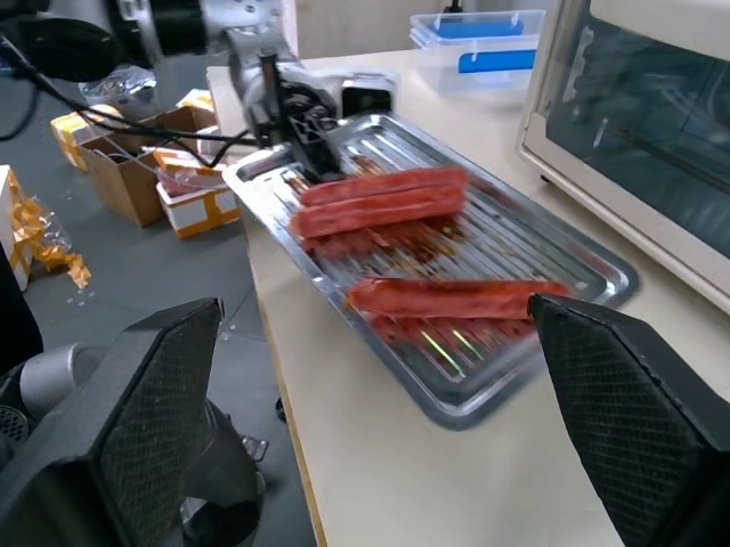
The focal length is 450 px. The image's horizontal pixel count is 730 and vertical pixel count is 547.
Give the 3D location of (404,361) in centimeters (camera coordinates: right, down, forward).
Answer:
(2.2, 4.4, 22.5)

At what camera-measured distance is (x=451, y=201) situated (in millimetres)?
292

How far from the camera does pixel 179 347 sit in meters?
0.078

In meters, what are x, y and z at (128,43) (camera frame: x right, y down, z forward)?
(-0.167, -0.166, 0.321)

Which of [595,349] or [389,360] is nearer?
[595,349]

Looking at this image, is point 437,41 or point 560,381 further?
point 437,41

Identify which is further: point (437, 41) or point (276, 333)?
point (437, 41)

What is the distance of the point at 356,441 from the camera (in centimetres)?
22.7

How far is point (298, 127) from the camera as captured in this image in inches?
12.18

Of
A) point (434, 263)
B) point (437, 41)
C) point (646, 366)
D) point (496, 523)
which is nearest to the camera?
point (646, 366)

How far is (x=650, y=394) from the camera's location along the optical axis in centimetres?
6.3

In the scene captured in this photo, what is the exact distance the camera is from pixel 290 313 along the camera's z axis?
0.298m

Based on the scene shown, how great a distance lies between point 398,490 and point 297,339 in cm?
11.1

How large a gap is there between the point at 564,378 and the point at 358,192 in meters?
0.211

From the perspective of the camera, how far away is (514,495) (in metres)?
0.200

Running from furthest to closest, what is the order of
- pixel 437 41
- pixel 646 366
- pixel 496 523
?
pixel 437 41
pixel 496 523
pixel 646 366

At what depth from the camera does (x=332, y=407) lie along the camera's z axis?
242 millimetres

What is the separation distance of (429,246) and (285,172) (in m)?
0.122

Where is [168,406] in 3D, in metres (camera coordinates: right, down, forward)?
(-0.031, 0.022, 0.073)

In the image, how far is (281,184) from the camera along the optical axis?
321mm

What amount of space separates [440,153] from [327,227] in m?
0.120

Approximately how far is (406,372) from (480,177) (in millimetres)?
169

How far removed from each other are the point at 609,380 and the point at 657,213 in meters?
0.290
